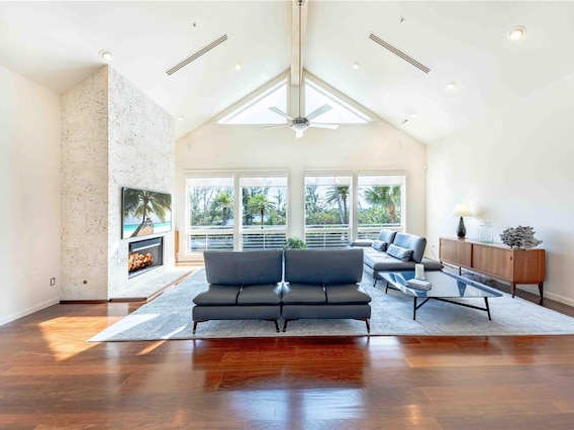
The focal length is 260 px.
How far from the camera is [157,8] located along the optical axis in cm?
344

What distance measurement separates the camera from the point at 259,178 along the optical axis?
7.36 m

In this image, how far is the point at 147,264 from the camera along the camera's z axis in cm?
522

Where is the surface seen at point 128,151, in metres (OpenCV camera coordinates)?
(-2.65, -1.06, 4.50)

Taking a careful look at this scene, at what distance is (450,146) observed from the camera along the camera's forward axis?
20.8 ft

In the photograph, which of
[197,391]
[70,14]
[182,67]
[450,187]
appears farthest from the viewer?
[450,187]

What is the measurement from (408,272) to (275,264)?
2.43 m

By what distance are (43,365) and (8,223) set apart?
2017 mm

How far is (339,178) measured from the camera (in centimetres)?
734

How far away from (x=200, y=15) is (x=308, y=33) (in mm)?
2239

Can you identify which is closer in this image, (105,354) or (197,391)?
(197,391)

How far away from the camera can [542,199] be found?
4.06 m

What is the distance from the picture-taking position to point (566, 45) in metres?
3.31

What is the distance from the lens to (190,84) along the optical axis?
523cm

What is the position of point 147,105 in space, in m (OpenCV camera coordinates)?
(-2.60, -2.04, 4.98)

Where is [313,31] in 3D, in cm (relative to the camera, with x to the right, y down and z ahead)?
(52, -351, 505)

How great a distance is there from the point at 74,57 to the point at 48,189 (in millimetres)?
1845

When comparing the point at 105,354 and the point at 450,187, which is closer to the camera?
the point at 105,354

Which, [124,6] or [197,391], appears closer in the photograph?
[197,391]

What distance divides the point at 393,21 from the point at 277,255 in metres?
3.90

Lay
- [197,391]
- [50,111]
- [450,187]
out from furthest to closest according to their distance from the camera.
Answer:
[450,187] → [50,111] → [197,391]

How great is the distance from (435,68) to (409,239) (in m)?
3.04

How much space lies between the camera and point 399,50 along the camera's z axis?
4.46m
